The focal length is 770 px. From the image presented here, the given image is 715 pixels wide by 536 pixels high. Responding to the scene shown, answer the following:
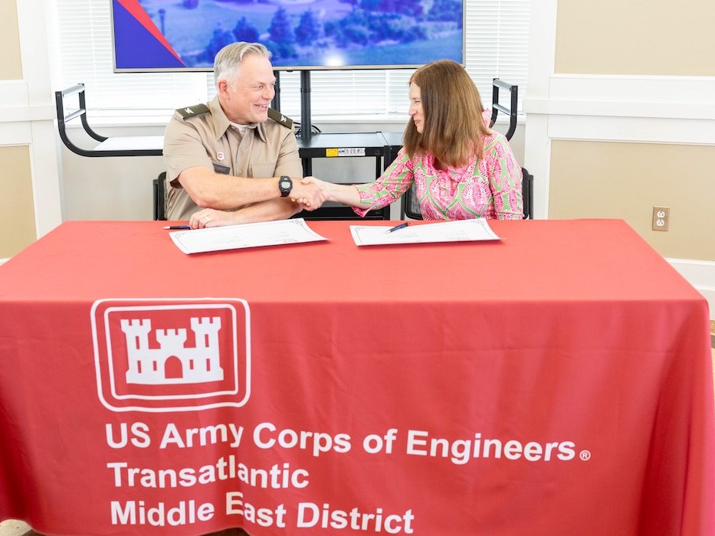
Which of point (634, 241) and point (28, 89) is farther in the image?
point (28, 89)

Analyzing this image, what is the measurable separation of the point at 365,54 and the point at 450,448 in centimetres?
201

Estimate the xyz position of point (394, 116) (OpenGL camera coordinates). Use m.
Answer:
(0.18, 0.74, -3.71)

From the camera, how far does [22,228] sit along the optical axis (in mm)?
3370

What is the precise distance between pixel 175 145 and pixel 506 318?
1.29 metres

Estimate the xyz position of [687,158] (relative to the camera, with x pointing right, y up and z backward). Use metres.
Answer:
(1.35, 0.45, -3.15)

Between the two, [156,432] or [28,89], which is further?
[28,89]

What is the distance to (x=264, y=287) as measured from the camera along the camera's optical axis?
1.52 m

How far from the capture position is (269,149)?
2.47m

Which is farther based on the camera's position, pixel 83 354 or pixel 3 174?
pixel 3 174

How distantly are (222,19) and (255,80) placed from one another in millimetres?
877

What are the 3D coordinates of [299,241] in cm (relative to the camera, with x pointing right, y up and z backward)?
(-14, 6, -182)

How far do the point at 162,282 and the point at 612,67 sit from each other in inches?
90.3

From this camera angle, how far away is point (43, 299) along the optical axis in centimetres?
146

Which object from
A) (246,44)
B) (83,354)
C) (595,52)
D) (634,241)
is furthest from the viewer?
(595,52)

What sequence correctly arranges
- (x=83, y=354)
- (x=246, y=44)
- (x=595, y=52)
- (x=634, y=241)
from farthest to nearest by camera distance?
(x=595, y=52)
(x=246, y=44)
(x=634, y=241)
(x=83, y=354)

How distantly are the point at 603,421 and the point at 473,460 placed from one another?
0.27m

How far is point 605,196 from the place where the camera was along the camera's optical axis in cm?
328

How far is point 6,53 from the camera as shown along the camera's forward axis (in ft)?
10.4

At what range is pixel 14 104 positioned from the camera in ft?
10.5

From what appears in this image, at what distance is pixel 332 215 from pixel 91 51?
149 cm

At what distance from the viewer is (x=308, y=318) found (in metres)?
1.46

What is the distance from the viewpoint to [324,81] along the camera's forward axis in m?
3.68
